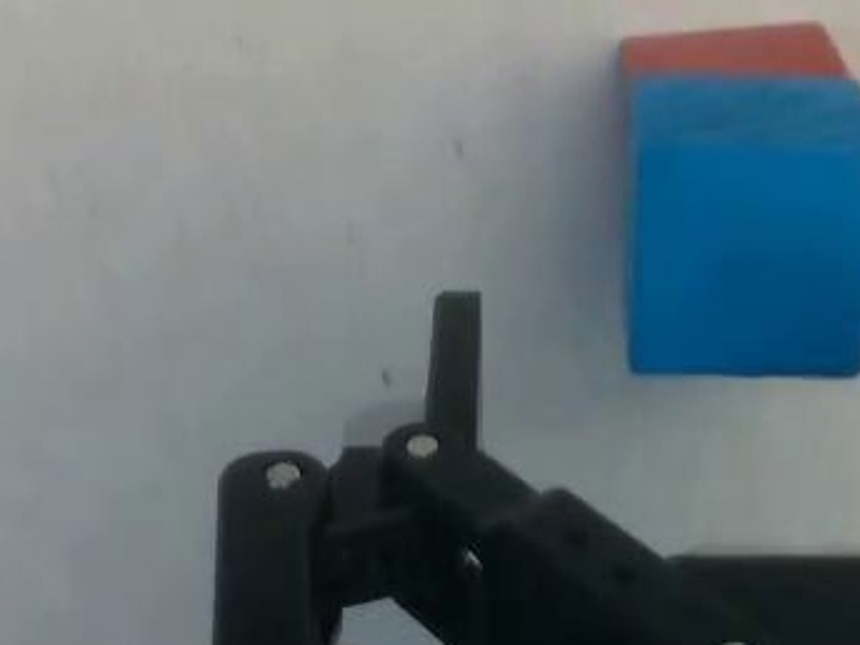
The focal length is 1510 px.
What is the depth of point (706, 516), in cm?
44.4
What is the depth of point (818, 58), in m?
0.346
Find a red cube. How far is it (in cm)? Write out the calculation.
Pixel: (733, 51)
Endpoints: (621, 51), (838, 51)
Size in pixels = 838 - 621 = 217 px
Actual size ≈ 5.1 cm
Depth = focal length × actual size / size in pixels = 1510 × 5.1 / 217 = 35.5 cm
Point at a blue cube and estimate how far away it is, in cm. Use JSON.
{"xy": [753, 226], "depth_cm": 29.3}
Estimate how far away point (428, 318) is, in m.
0.414
